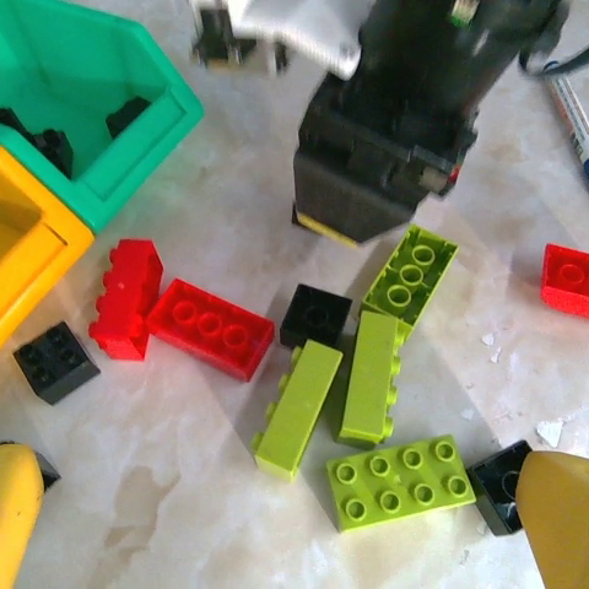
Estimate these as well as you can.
Which side of the green container @ (65,64) do I nudge, left or right, so it ends up closer to the middle of the image?

left

If air were blown at the green container @ (65,64) from the photo's middle outward, which way would the green container @ (65,64) be pushed, left or right?

left

